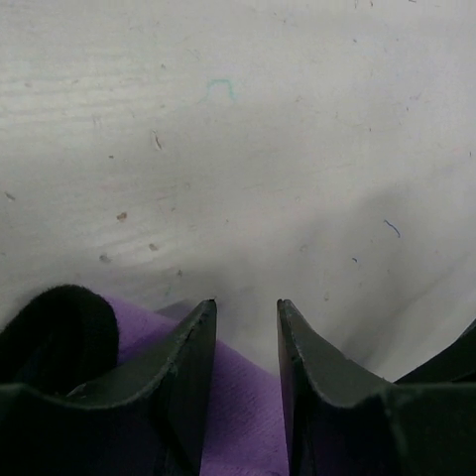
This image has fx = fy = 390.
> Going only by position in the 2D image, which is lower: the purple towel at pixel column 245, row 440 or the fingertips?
the purple towel at pixel column 245, row 440
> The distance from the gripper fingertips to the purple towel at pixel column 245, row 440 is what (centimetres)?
approx. 6.0 centimetres
